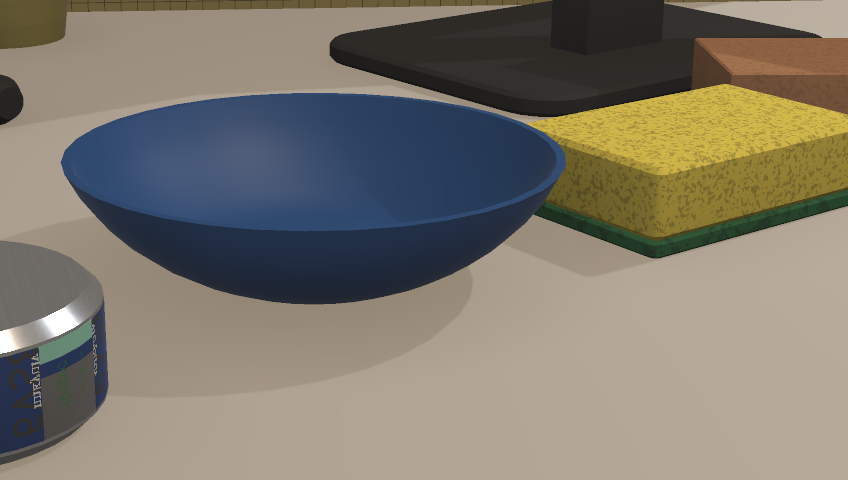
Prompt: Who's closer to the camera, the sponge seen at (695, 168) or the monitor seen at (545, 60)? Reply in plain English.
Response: That's the sponge.

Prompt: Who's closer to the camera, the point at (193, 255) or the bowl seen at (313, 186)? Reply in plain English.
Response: That's the point at (193, 255).

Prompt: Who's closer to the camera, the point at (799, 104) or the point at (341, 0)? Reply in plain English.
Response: That's the point at (799, 104).

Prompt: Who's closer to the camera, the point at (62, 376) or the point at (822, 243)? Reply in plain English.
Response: That's the point at (62, 376).

